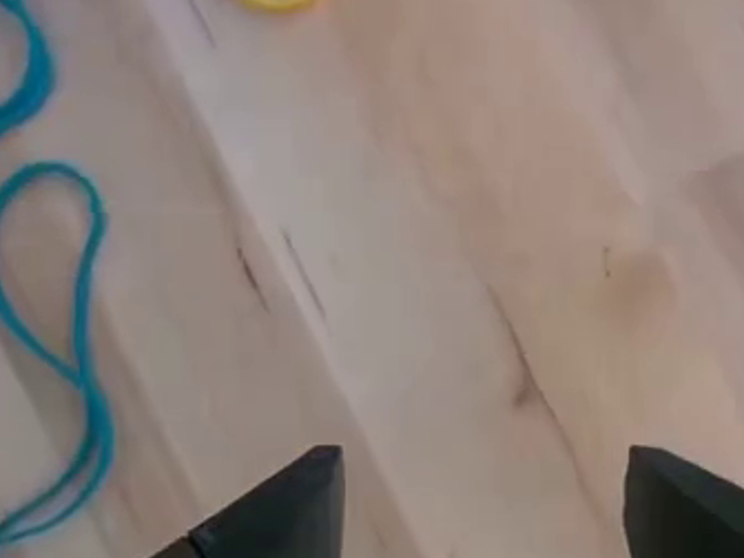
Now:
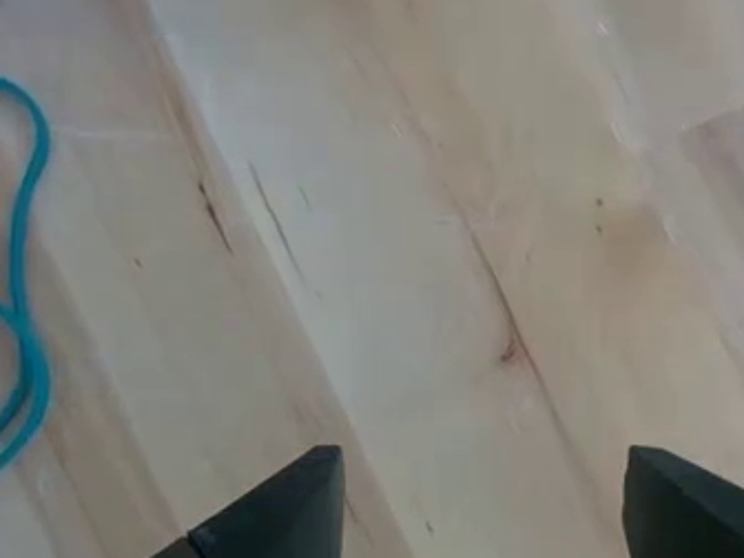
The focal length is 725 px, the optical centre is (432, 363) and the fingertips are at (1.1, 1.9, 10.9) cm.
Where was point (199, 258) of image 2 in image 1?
[239, 317]
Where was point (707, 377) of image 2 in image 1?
[712, 409]
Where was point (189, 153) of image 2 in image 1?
[227, 221]
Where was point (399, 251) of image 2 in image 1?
[420, 305]
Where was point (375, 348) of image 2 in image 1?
[399, 394]
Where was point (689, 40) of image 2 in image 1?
[692, 89]
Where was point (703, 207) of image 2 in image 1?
[706, 249]
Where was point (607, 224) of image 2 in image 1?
[615, 270]
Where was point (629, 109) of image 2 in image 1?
[633, 159]
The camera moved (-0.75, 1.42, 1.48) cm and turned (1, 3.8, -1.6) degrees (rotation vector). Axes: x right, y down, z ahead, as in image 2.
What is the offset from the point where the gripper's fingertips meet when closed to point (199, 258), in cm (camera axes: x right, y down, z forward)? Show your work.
Match in image 1: (239, 317)
Lens distortion: small
With the camera's turn undone = (239, 317) rotated by (-1, -3.8, 1.6) degrees = (188, 323)
Shift in y = 323 - 258 = 65 px
Pixels from centre = 323 - 363 = -40 px
Depth = (focal length × move down - pixels from centre × move ahead) / shift = (725 × 1.42 - (-40) × 1.48) / 65 = (1029.5 - (-59.2)) / 65 = 1088.7 / 65 = 16.7 cm
Right of the camera = (x - centre x) × depth / focal length = (199 - 432) × 16.7 / 725 = -5.4 cm
Down from the camera = (y - centre y) × depth / focal length = (258 - 363) × 16.7 / 725 = -2.4 cm
From the fingertips = (right, down, depth) - fingertips = (-5.4, -2.4, 16.7) - (1.1, 1.9, 10.9) = (-6.5, -4.3, 5.8) cm
Would closing now pinch that exact spot? no
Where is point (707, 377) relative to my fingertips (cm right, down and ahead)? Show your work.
Match in image 1: (712, 409)
Lens distortion: small
With the camera's turn undone = (712, 409) rotated by (-1, -3.8, 1.6) degrees = (657, 428)
Shift in y = 428 - 377 = 51 px
Pixels from centre = 428 - 363 = 65 px
Depth = (focal length × move down - pixels from centre × move ahead) / shift = (725 × 1.42 - 65 × 1.48) / 51 = (1029.5 - 96.2) / 51 = 933.3 / 51 = 18.3 cm
Right of the camera = (x - centre x) × depth / focal length = (707 - 432) × 18.3 / 725 = 6.9 cm
Down from the camera = (y - centre y) × depth / focal length = (377 - 363) × 18.3 / 725 = 0.4 cm
From the fingertips = (right, down, depth) - fingertips = (6.9, 0.4, 18.3) - (1.1, 1.9, 10.9) = (5.8, -1.5, 7.4) cm
Would closing now pinch that exact spot? no
